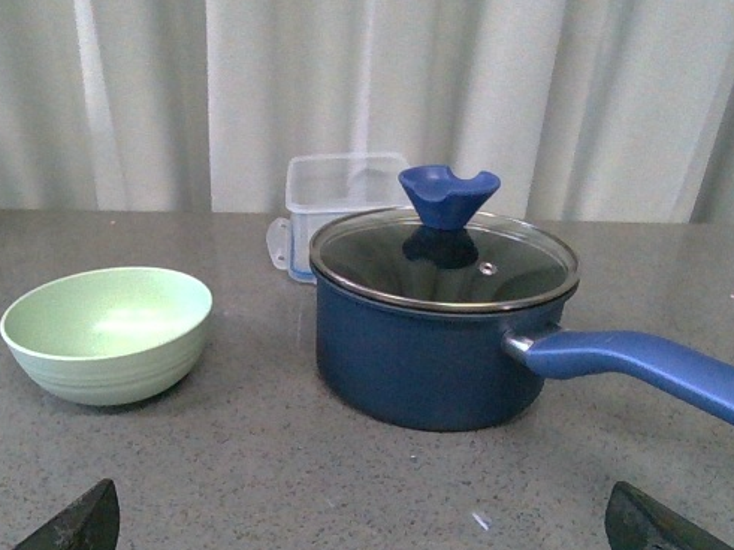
how wide would u say the green bowl is
(Unit: mm)
Answer: about 122 millimeters
depth from camera for the green bowl
(Unit: mm)
Answer: about 438 millimeters
